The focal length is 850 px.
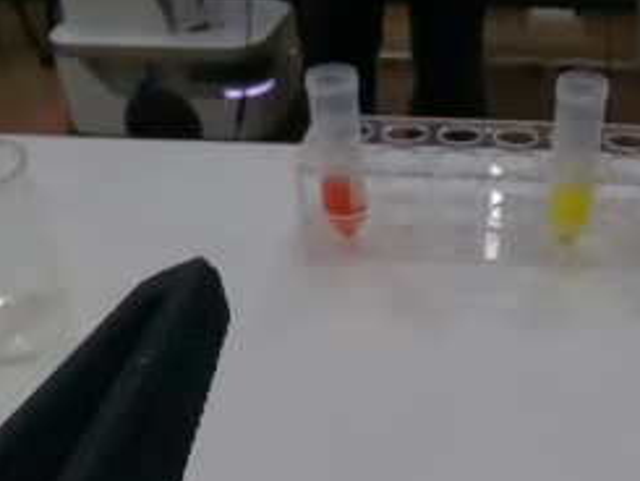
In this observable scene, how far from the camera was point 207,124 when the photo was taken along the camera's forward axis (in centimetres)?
237.8

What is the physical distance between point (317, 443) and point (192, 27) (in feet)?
6.873

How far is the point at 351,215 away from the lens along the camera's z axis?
0.564m

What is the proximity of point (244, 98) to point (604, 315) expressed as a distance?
6.194 feet

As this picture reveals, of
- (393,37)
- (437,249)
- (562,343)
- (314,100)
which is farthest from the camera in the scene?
(393,37)

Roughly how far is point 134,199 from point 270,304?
184mm

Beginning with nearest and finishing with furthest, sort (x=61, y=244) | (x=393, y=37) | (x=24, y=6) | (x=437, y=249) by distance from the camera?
(x=437, y=249) < (x=61, y=244) < (x=393, y=37) < (x=24, y=6)

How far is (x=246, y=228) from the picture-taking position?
0.628m

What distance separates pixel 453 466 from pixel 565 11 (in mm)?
3208

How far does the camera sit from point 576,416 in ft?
1.403

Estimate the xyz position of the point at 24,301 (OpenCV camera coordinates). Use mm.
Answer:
(-161, 36, 514)

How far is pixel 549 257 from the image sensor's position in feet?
1.807

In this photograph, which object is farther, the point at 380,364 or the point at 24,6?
the point at 24,6

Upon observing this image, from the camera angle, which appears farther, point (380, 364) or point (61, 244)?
point (61, 244)

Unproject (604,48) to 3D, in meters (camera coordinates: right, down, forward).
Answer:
(1.010, -0.686, 2.954)

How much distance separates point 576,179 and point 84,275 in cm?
32.5

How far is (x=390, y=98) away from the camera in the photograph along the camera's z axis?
266.0 centimetres

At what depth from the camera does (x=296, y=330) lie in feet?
1.708

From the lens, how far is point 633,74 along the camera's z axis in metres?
2.705

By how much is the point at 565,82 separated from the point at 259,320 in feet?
0.764

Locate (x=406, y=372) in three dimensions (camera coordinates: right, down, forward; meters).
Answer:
(0.049, 0.074, 0.475)

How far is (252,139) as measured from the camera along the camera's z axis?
7.807 feet

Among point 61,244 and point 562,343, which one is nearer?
point 562,343
